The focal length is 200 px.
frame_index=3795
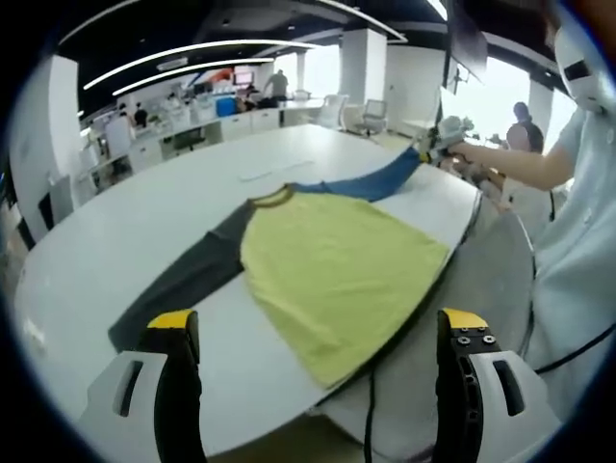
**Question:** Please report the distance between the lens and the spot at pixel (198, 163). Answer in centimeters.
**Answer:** 77.6 cm

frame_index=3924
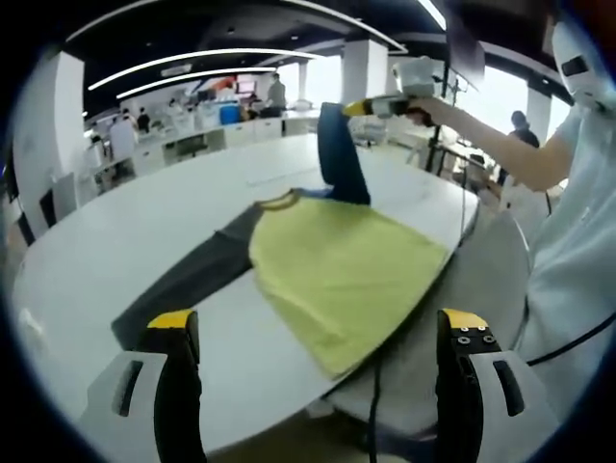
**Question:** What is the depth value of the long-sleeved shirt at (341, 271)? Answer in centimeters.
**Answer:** 35.6 cm

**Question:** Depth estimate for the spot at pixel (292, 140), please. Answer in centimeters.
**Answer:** 120.5 cm

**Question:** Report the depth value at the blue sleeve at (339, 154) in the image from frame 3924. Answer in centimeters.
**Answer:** 43.1 cm

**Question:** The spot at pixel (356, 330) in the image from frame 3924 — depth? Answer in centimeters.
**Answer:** 26.0 cm

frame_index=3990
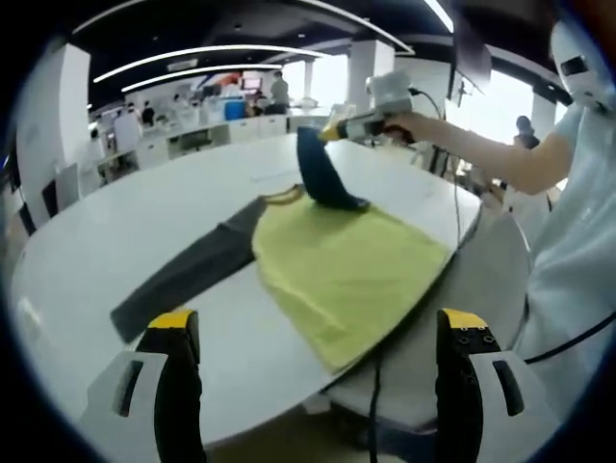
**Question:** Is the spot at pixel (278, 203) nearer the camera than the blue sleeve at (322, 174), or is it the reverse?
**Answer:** the blue sleeve at (322, 174)

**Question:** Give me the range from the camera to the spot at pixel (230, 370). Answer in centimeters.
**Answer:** 19.4 cm

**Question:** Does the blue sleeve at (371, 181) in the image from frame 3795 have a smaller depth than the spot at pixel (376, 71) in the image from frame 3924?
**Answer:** yes

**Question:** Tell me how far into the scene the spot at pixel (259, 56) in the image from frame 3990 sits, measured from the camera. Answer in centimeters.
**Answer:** 515.2 cm

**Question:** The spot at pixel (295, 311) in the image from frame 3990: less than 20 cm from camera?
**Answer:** no

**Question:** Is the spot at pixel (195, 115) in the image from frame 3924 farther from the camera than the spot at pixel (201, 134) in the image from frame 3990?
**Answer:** no

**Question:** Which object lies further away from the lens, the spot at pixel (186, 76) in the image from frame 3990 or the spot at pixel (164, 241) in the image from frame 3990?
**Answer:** the spot at pixel (186, 76) in the image from frame 3990

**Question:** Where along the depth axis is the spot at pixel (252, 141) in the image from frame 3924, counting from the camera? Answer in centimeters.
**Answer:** 237.6 cm

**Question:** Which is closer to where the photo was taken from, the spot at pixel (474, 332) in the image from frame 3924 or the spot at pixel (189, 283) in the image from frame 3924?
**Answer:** the spot at pixel (474, 332) in the image from frame 3924

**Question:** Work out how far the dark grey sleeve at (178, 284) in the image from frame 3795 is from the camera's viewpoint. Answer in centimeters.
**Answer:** 30.0 cm

